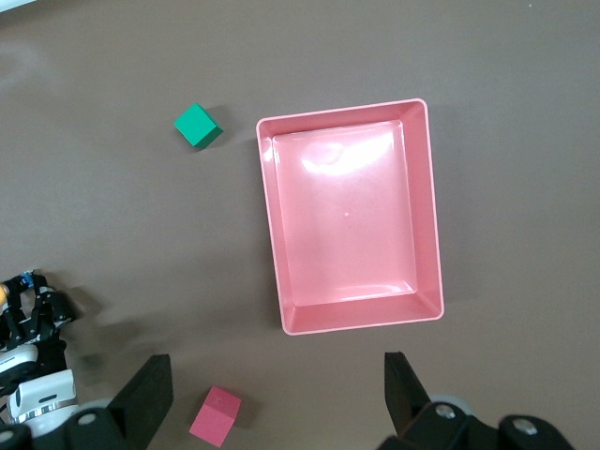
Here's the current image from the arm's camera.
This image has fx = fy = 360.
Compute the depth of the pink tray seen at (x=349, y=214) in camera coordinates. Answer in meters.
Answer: 0.618
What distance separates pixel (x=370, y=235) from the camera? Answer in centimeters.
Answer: 62.1
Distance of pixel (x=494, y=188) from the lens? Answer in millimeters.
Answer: 605
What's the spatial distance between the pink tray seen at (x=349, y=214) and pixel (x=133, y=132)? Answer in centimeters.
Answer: 39.3
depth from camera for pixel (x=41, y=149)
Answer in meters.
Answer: 0.624
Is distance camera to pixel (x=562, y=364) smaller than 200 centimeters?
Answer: Yes
